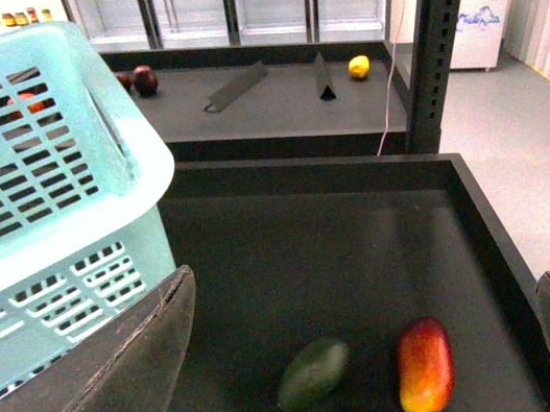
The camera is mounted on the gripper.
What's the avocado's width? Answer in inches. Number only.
2.2

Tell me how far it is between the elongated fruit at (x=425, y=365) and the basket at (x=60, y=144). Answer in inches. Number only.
18.2

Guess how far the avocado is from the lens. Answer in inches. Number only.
18.1

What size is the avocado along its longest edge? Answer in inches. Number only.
3.9

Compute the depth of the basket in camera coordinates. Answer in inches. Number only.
17.0

